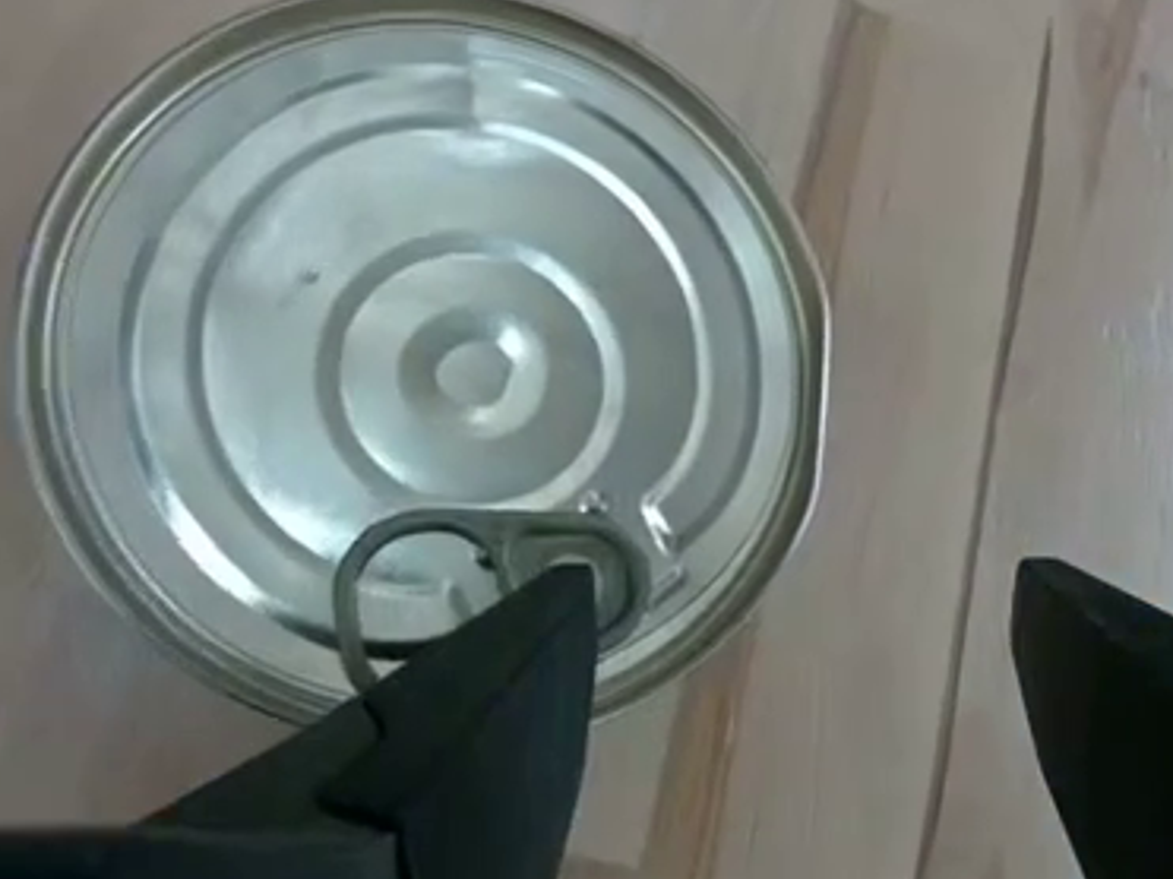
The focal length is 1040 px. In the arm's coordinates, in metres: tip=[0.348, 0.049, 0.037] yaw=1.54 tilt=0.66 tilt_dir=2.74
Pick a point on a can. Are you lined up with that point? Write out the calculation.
Can: pixel (422, 276)
Spot straight below the gripper: (704, 648)
Error right in the image ≈ -0.045 m
Error up in the image ≈ 0.043 m
Image right, in the arm's axes = (cos(yaw), sin(yaw)) = (cos(1.54), sin(1.54)) = (0.031, 1.000)
Image up, in the arm's axes = (-sin(yaw), cos(yaw)) = (-1.000, 0.031)
Move = error right × image right + error up × image up = -0.045 × (0.031, 1.000) + 0.043 × (-1.000, 0.031) = (-0.044, -0.044) m
New position = tip + move = (0.348, 0.049) + (-0.044, -0.044) = (0.304, 0.005) m
Length of the move = √((-0.044)² + (-0.044)²) = 0.062 m
Lined up (within 0.02 m)? 0.062 ≥ 0.02, so no
